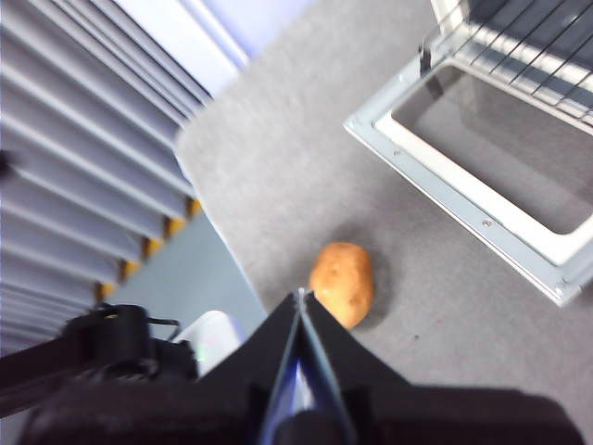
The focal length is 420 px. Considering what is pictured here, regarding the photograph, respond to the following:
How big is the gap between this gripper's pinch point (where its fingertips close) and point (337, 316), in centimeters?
27.0

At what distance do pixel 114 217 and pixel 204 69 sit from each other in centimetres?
72.3

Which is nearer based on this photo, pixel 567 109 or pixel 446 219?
pixel 567 109

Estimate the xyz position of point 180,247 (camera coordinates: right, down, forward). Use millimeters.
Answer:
(-553, 121, 1868)

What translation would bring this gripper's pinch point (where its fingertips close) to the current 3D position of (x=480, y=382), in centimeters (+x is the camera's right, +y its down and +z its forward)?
(15.0, 11.1, 22.3)

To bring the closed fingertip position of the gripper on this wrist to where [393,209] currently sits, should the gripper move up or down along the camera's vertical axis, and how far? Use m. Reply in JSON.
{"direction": "up", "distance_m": 0.038}

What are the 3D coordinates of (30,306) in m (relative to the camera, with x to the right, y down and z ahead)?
(-1.120, 0.350, 1.715)

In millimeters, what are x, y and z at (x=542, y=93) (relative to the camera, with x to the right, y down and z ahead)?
(221, -119, 389)

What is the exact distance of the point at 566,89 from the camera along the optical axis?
1.218 feet

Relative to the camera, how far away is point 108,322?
36.6 cm

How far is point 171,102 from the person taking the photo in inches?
56.28

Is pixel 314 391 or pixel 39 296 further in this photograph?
pixel 39 296

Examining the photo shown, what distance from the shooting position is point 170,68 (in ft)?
4.42

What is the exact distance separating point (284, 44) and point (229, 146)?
0.637ft

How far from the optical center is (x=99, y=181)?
62.90 inches

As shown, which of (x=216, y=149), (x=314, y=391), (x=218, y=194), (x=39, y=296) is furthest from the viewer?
(x=39, y=296)

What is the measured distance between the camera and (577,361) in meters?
0.33

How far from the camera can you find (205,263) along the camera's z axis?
69.14 inches

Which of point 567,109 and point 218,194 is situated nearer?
point 567,109

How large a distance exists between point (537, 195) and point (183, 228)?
1.70 metres

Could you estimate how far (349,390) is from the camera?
7.1cm

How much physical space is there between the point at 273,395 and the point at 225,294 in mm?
1601

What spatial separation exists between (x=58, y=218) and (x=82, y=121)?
456 mm

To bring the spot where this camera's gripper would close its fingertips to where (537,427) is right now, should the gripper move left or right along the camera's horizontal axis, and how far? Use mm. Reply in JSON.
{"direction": "right", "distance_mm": 30}

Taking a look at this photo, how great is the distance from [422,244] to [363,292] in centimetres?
8.6

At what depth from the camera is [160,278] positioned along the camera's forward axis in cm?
185.1

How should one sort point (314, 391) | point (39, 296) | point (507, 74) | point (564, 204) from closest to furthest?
1. point (314, 391)
2. point (564, 204)
3. point (507, 74)
4. point (39, 296)
